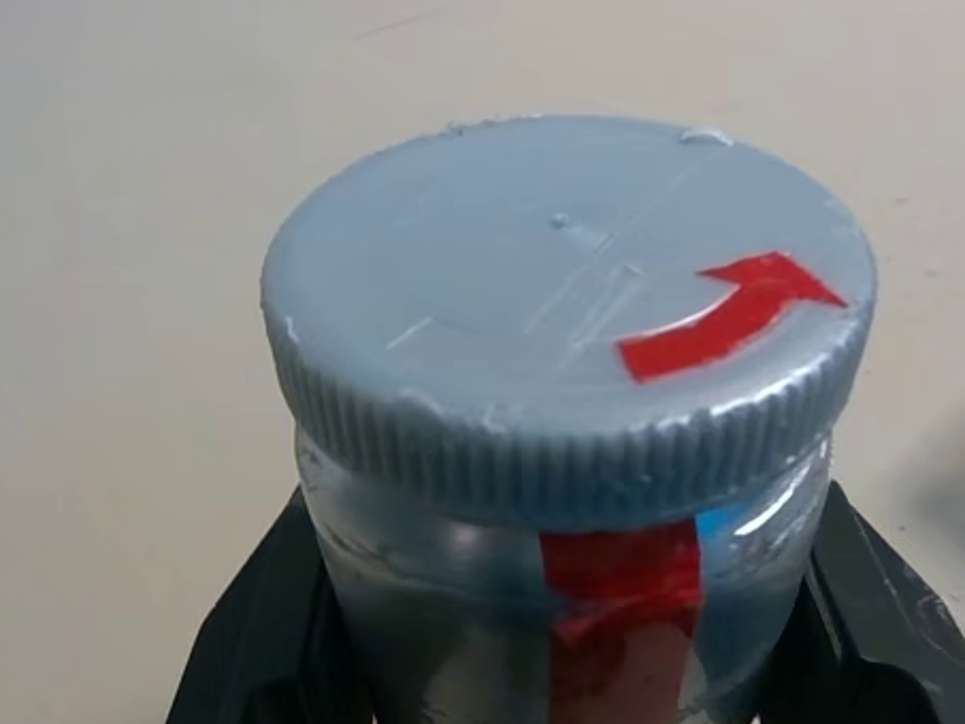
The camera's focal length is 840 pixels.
Would the grey cap go between two walls 2.3 inches apart? True or false?
true
What distance separates the red arrow @ x=770, y=282 from the grey cap @ x=561, y=324? Answer in inches. Number only.
0.7
